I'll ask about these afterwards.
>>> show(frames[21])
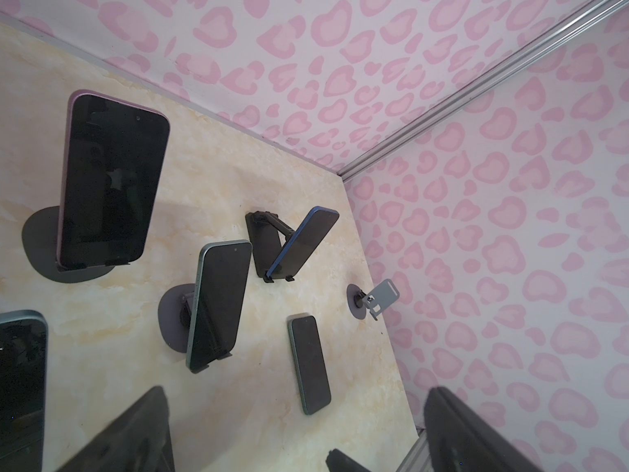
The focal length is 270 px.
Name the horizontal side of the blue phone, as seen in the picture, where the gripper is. left
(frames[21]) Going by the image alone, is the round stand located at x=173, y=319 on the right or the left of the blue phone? left
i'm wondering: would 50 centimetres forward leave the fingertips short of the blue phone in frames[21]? No
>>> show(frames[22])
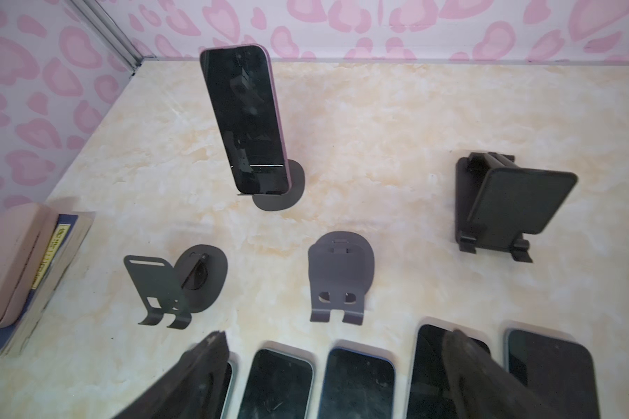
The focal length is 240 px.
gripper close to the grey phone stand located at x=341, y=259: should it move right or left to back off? left
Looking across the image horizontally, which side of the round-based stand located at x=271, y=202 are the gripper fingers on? right
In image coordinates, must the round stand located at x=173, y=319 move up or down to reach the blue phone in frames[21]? up
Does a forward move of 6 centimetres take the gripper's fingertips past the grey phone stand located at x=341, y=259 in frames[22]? No
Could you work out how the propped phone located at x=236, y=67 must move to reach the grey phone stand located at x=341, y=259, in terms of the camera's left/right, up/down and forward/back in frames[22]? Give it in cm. right: 10.2, down: 17.6, forward: 0.9
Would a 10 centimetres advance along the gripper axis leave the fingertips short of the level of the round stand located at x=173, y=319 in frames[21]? Yes
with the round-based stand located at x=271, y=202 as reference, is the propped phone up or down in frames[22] up
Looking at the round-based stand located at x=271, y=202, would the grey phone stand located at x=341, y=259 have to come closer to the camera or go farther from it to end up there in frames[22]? farther
